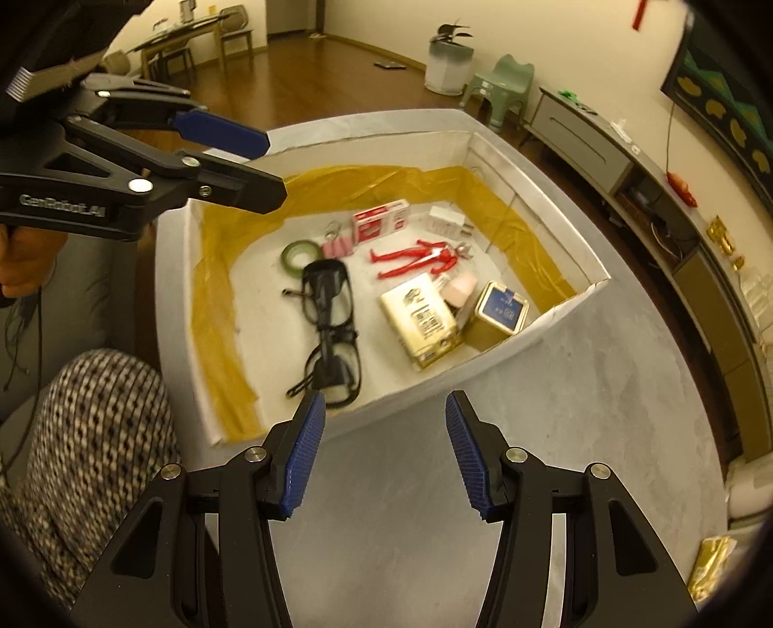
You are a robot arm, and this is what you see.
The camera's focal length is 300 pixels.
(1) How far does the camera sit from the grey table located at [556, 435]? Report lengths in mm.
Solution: Approximately 250 mm.
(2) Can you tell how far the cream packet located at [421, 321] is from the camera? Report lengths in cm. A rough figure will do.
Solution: That's 24 cm.
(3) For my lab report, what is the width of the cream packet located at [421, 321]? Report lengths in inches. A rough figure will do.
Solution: Looks like 2 in.
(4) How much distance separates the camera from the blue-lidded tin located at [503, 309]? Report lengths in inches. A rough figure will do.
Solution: Its depth is about 9 in.
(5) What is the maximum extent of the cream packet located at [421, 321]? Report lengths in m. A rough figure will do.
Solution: My estimate is 0.07 m.
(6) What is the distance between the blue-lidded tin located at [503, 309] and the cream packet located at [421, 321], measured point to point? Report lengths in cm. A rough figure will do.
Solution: Best guess: 7 cm.
